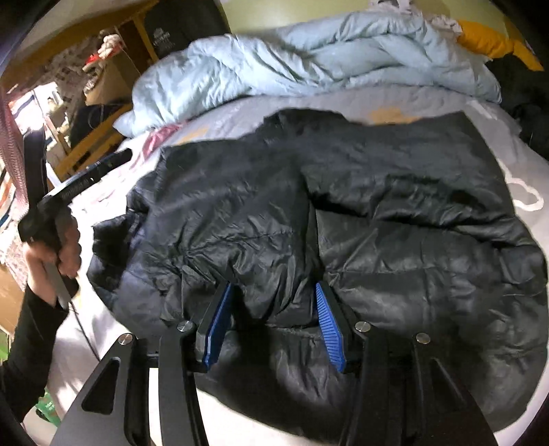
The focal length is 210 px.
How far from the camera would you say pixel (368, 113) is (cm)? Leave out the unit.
35.0
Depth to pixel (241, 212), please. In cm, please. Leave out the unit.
15.4
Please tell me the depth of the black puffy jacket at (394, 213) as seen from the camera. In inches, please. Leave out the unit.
5.2
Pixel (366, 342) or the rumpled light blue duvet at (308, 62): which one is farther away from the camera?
rumpled light blue duvet at (308, 62)
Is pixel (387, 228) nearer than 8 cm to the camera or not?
No.
